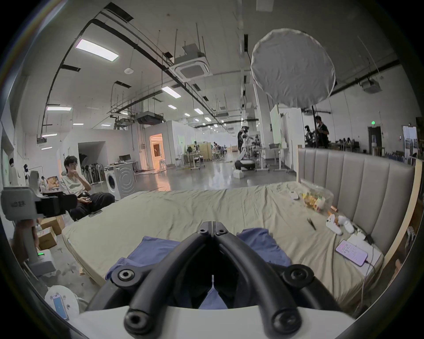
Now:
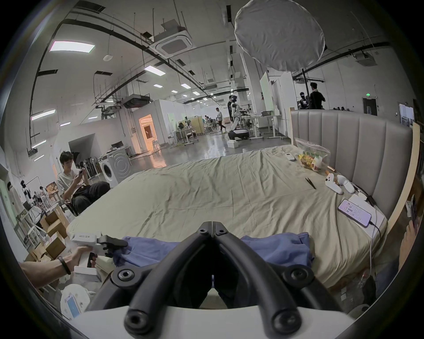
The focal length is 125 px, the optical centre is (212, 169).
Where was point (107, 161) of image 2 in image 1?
[113, 172]
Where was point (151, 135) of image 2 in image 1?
[159, 154]
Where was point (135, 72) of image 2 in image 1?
[152, 90]
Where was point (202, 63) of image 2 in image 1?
[216, 90]
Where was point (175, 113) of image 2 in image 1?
[185, 136]
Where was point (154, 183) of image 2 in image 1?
[157, 207]
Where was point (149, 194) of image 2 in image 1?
[151, 218]
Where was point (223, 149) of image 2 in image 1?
[228, 178]
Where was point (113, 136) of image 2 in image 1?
[122, 148]
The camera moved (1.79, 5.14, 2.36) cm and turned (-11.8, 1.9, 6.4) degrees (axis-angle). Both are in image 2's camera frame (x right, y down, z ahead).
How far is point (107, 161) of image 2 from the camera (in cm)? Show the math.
In image 1: (113, 172)
Lens distortion: too large to triangulate
Depth ≈ 212.3 cm
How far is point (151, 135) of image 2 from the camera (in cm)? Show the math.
In image 1: (159, 154)
Lens distortion: too large to triangulate
Depth ≈ 693.9 cm
